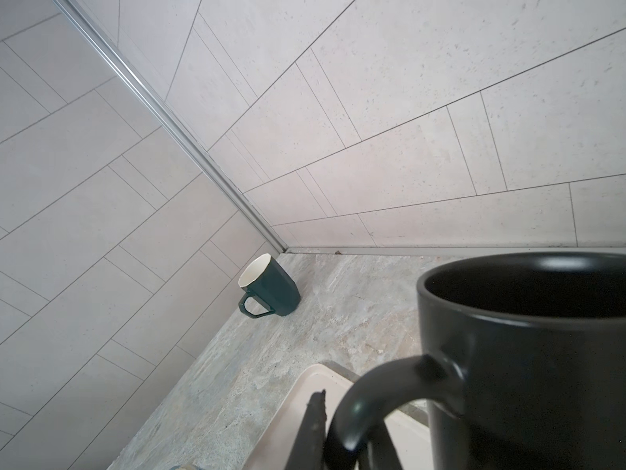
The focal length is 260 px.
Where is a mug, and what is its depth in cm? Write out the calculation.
Pixel: (266, 283)
Opposite edges: (244, 270), (284, 315)
Size in pixels = √((284 − 244)² + (315 − 270)²) = 60 px
Real size ≈ 12.3 cm
Distance from the camera = focal length × real size / size in pixels = 260 × 12.3 / 60 = 53.3 cm
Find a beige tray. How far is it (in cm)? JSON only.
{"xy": [411, 448], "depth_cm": 26.7}
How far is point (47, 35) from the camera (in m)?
0.550
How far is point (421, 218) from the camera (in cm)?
45.5
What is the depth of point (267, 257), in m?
0.552
